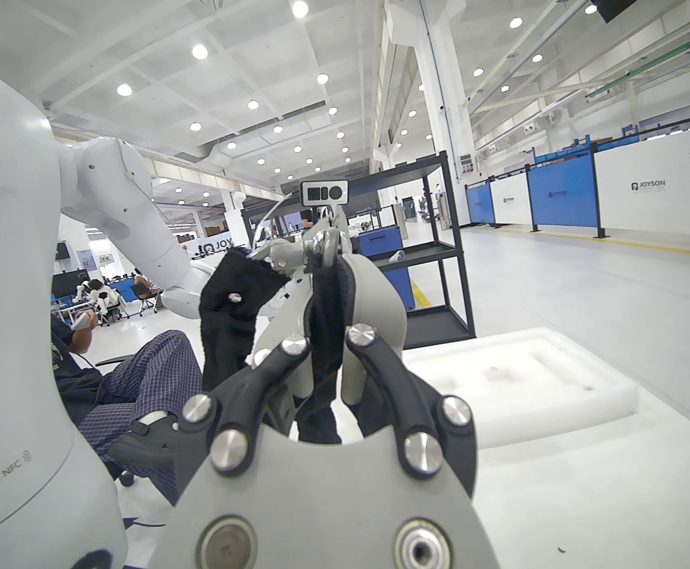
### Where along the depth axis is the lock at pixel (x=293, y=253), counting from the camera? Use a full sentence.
The distance between the camera and the lock at pixel (x=293, y=253) comes out to 0.13m.

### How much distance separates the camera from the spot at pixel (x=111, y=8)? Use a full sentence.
The spot at pixel (x=111, y=8) is at a depth of 2.25m.

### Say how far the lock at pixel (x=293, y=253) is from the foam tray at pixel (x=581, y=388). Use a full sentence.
The actual distance between the lock at pixel (x=293, y=253) and the foam tray at pixel (x=581, y=388) is close to 0.44m.

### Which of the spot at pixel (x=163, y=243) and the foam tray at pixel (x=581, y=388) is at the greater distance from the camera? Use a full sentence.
When the spot at pixel (x=163, y=243) and the foam tray at pixel (x=581, y=388) are compared by camera distance, the farther is the spot at pixel (x=163, y=243).

